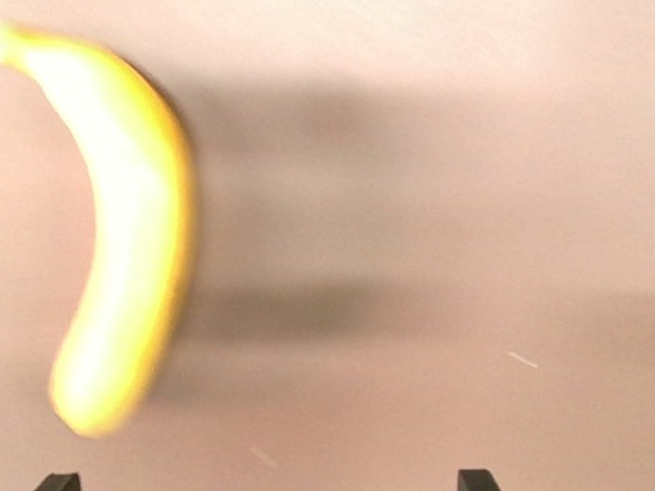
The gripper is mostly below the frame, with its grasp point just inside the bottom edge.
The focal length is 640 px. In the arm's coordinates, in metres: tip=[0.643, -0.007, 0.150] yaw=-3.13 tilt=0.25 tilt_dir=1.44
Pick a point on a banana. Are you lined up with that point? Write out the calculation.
Banana: pixel (132, 140)
Where the gripper would land: (303, 269)
Gap right in the picture ≈ -0.068 m
Gap up in the picture ≈ 0.069 m
Picture right, in the arm's axes = (cos(yaw), sin(yaw)) = (cos(-3.13), sin(-3.13)) = (-1.000, -0.012)
Picture up, in the arm's axes = (-sin(yaw), cos(yaw)) = (0.012, -1.000)
Move = gap right × picture right + gap up × picture up = -0.068 × (-1.000, -0.012) + 0.069 × (0.012, -1.000) = (0.069, -0.068) m
Goal = tip + move = (0.643, -0.007) + (0.069, -0.068) = (0.712, -0.075) m
Distance to move = √(0.069² + (-0.068)²) = 0.097 m
Lined up (within 0.02 m)? 0.097 ≥ 0.02, so no
